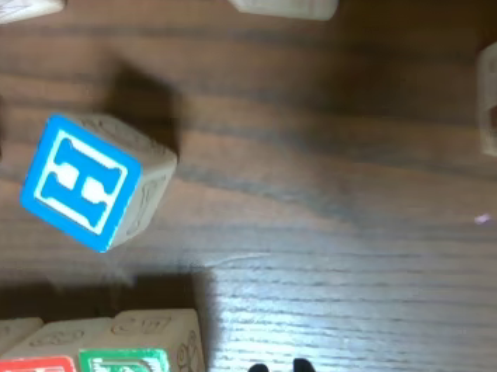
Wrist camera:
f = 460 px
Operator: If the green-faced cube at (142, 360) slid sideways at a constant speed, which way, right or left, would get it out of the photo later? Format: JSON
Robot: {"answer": "right"}
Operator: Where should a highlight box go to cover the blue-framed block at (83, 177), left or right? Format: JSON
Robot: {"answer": "left"}
